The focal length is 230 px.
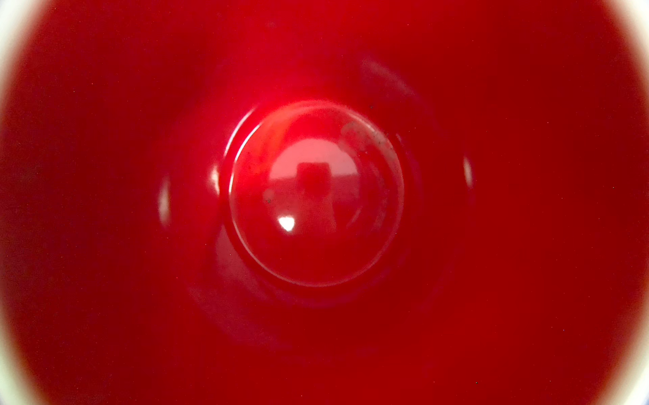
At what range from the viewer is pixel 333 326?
0.073m

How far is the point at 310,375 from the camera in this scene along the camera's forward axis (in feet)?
0.209

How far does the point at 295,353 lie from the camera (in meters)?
0.066
